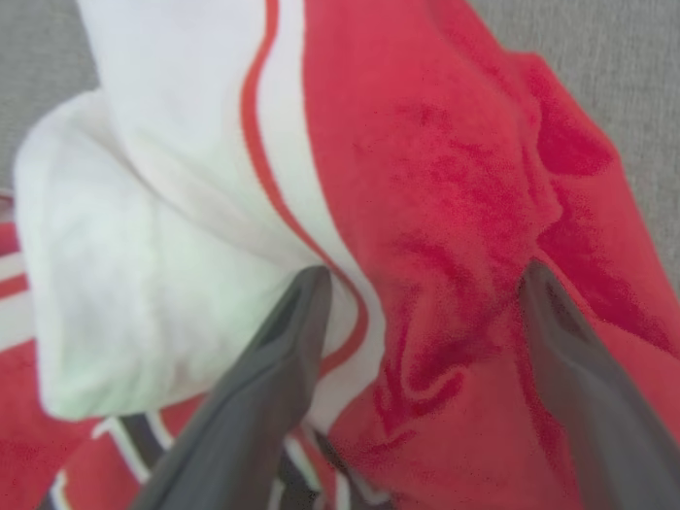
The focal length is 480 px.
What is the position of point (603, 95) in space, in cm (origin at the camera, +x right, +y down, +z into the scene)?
(8.4, -5.2, 14.0)

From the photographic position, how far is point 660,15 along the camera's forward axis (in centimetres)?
14.5

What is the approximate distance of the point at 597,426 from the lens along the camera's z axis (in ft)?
0.205

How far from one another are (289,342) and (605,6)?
0.157m

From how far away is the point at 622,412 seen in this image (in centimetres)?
6.1

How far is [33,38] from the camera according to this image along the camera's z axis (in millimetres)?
197

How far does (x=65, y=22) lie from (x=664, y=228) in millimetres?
222

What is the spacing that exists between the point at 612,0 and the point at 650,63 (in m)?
0.028

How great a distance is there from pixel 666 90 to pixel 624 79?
0.015m

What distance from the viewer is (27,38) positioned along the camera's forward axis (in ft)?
0.651

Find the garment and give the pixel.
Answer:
(451,162)

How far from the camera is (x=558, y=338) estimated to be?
2.99 inches

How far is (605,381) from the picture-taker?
66 millimetres

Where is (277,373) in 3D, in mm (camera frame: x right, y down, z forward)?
(-10, 19, 79)

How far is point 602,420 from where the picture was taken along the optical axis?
6.2 centimetres
